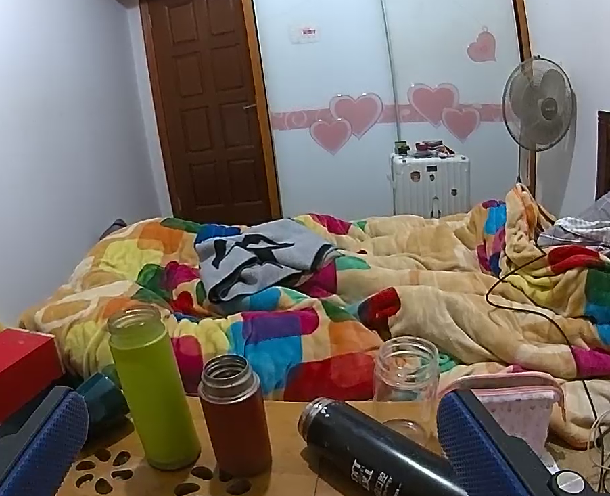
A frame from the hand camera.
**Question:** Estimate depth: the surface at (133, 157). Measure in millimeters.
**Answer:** I'd say 2717 mm.

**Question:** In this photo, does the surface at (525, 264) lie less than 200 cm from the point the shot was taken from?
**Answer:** yes

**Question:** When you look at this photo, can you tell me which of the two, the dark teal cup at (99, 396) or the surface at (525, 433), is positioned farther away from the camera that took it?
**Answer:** Looks like the surface at (525, 433).

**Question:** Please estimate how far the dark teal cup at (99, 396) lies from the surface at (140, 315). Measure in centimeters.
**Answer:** approx 15.4 cm

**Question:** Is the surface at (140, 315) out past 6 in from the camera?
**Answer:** yes

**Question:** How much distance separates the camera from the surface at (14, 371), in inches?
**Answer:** About 23.5 in.

